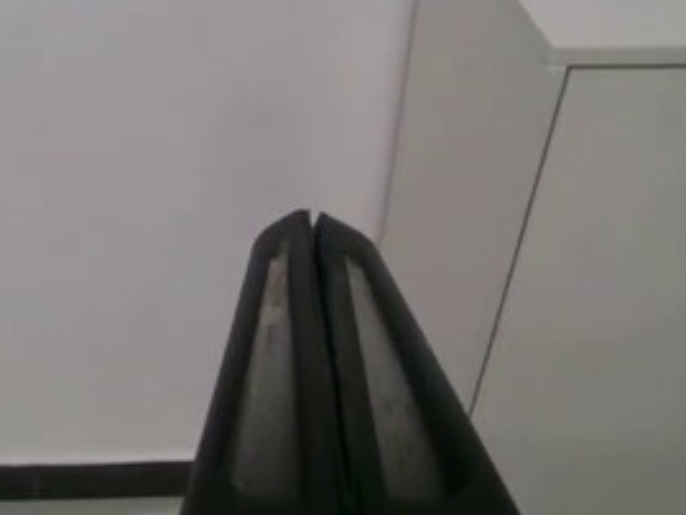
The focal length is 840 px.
[INFO] farthest of the point at (x=666, y=192) and the point at (x=146, y=327): point at (x=146, y=327)
[INFO] point-to-point distance the point at (x=513, y=457)–the point at (x=666, y=192) (inches): 8.8
[INFO] the point at (x=503, y=105) distance from viewpoint (inches): 18.0
[INFO] distance to the point at (x=70, y=116) minus distance to the point at (x=513, y=457) (inches): 3.7
[INFO] lens-to-point at (x=488, y=401) distance (inches): 20.9
